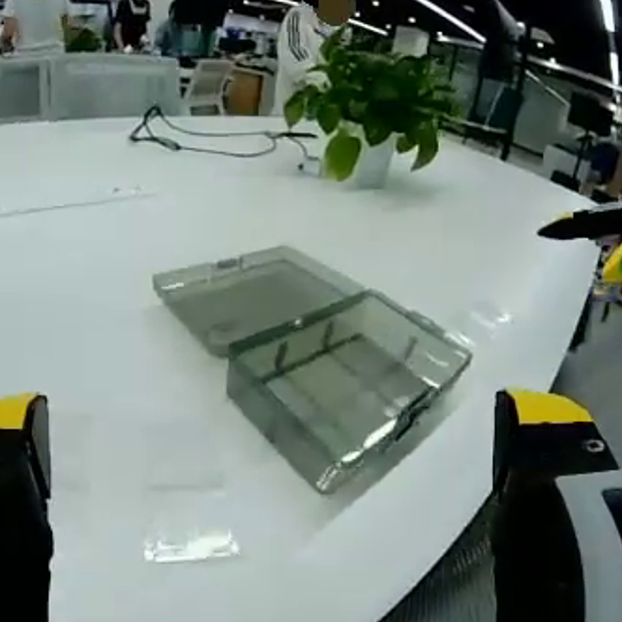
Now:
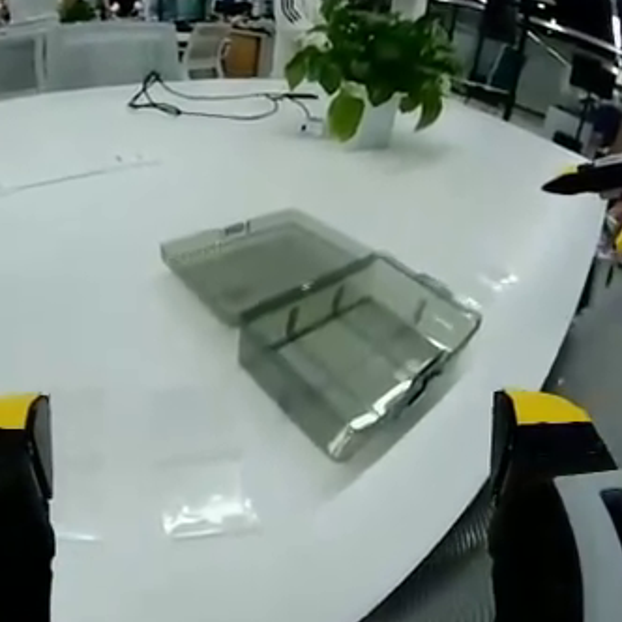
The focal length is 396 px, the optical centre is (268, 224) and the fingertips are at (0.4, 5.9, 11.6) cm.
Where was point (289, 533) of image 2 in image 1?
[275, 560]
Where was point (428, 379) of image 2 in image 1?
[416, 414]
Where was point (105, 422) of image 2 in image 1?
[93, 446]
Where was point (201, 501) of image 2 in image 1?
[186, 528]
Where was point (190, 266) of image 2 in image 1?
[182, 299]
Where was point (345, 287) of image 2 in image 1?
[335, 323]
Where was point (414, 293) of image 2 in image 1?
[405, 330]
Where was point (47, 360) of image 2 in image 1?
[37, 382]
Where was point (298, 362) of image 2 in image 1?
[287, 395]
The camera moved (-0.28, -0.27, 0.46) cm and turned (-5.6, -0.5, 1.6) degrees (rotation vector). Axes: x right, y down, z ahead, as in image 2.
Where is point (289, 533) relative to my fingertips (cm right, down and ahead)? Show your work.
Same point in image 1: (275, 560)
Lens distortion: too large to triangulate
Estimated depth ≈ 16.9 cm
Right of the camera ≈ 1.1 cm
Down from the camera ≈ 17.0 cm
Offset = (right, down, depth) - fingertips = (1.1, 17.0, 16.9) - (0.4, 5.9, 11.6) = (0.7, 11.1, 5.3) cm
Between the fingers? no
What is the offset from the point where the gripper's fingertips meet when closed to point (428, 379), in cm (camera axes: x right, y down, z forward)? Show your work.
Same point in image 1: (416, 414)
Lens distortion: too large to triangulate
Estimated depth ≈ 22.9 cm
Right of the camera ≈ 10.4 cm
Down from the camera ≈ 10.1 cm
Offset = (right, down, depth) - fingertips = (10.4, 10.1, 22.9) - (0.4, 5.9, 11.6) = (10.0, 4.2, 11.3) cm
Between the fingers? no
